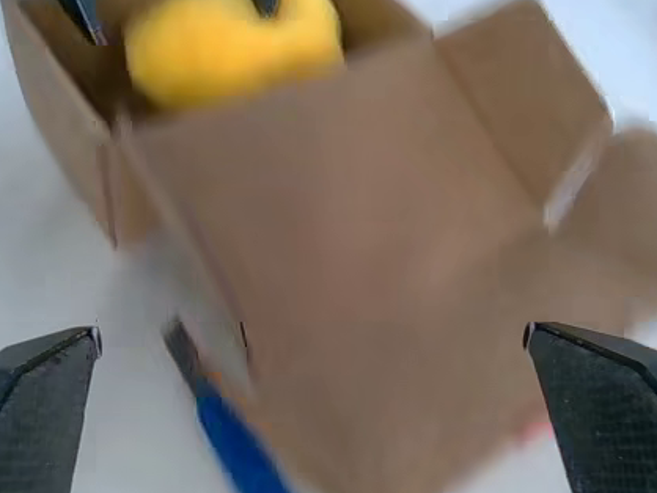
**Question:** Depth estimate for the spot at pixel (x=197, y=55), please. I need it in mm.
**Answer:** 226 millimeters

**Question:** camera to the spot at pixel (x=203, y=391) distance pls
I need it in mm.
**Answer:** 204 millimeters

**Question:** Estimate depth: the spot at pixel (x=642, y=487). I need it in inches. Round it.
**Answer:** 3 inches

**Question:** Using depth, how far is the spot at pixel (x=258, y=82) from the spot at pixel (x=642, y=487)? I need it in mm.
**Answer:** 192 millimeters

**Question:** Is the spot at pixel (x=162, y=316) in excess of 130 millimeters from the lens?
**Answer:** Yes

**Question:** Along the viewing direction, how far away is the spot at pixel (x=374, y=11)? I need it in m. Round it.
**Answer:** 0.28 meters

